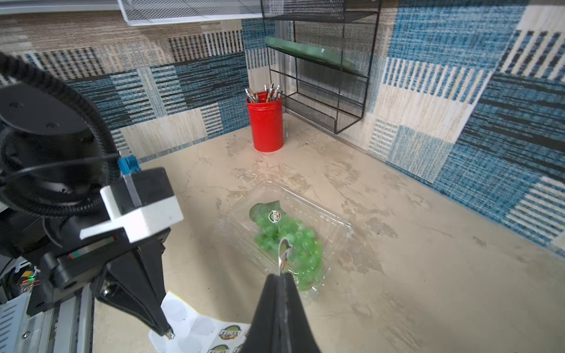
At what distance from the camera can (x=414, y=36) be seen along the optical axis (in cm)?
45.0

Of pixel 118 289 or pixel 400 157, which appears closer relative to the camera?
pixel 118 289

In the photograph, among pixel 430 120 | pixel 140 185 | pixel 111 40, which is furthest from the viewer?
pixel 111 40

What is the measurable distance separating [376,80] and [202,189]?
0.560m

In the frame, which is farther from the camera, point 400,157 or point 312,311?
point 400,157

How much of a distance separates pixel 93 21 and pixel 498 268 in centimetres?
100.7

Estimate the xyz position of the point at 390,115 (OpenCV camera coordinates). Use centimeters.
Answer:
(31.4, -15.7, 55.7)

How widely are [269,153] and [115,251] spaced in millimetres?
517

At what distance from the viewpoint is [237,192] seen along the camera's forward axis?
530mm

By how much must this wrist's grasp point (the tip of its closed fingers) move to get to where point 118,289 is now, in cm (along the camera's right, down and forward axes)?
(-15.8, 5.3, 9.8)

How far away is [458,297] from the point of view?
0.321 meters

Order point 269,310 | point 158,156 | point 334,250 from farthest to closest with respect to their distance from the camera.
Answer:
point 158,156, point 334,250, point 269,310

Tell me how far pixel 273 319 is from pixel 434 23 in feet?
1.928

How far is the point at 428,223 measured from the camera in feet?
1.400

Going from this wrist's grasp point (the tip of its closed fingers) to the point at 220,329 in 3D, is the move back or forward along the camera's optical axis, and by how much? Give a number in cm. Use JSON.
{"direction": "forward", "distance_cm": 9.3}

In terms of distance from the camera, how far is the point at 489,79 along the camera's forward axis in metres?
0.381

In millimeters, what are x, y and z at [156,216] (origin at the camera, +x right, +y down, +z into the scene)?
(-92, 29, 148)

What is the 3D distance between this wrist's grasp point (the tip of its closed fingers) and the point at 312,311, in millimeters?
275

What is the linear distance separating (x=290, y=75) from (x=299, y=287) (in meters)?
0.732

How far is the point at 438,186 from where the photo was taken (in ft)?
1.699

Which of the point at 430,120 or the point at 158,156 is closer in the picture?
the point at 430,120

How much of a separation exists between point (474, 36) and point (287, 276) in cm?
54.8

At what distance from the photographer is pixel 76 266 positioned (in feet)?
0.504

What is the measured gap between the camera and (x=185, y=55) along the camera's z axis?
2.084ft

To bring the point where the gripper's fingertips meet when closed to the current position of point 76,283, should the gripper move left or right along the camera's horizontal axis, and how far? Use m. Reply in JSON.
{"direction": "left", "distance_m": 0.164}

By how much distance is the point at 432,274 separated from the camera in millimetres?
349

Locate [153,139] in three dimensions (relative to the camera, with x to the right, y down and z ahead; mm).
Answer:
(-440, -117, 696)
